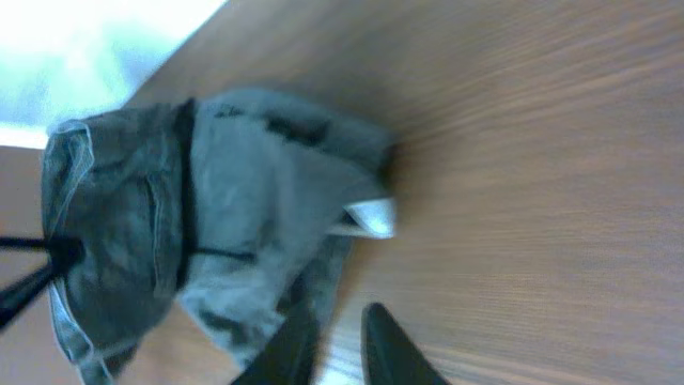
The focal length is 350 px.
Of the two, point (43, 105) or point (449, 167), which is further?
point (43, 105)

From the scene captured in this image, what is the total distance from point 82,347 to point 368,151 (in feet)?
0.889

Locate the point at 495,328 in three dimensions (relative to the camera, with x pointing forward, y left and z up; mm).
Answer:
(207, -94, -83)

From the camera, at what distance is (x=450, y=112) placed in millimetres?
230

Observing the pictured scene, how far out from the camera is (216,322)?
375mm

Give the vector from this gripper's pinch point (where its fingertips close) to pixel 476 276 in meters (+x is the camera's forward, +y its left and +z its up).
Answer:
(0.121, -0.086, -0.018)

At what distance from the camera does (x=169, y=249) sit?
34.9 centimetres

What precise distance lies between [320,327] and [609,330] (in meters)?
0.207

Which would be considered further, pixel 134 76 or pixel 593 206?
pixel 134 76

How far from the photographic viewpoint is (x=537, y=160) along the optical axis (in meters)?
0.195

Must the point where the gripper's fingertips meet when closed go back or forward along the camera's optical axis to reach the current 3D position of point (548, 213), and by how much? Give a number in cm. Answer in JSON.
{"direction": "forward", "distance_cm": 9.5}

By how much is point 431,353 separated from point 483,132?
0.151 meters

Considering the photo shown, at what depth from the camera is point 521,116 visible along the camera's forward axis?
0.201 metres

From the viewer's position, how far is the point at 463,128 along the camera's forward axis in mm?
224

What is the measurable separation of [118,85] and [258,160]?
0.474 meters

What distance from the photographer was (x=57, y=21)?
17.37 inches

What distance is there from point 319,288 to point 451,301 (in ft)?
0.368

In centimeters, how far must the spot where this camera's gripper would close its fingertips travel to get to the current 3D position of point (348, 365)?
21.6

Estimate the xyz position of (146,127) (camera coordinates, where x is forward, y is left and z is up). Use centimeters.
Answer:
(32.6, 18.1, 6.0)

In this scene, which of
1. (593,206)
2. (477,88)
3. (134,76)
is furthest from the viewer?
(134,76)

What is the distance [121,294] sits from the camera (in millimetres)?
302

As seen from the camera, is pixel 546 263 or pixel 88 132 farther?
pixel 88 132

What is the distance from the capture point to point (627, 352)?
0.543 feet

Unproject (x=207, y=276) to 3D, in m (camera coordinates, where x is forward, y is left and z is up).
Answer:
(0.364, 0.138, -0.090)

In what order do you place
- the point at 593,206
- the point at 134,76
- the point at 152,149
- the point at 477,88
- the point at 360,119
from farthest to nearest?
the point at 134,76, the point at 152,149, the point at 360,119, the point at 477,88, the point at 593,206

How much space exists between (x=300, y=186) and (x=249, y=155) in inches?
3.46

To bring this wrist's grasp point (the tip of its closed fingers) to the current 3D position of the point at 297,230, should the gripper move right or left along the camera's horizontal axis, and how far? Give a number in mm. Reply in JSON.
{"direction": "left", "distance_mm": 31}
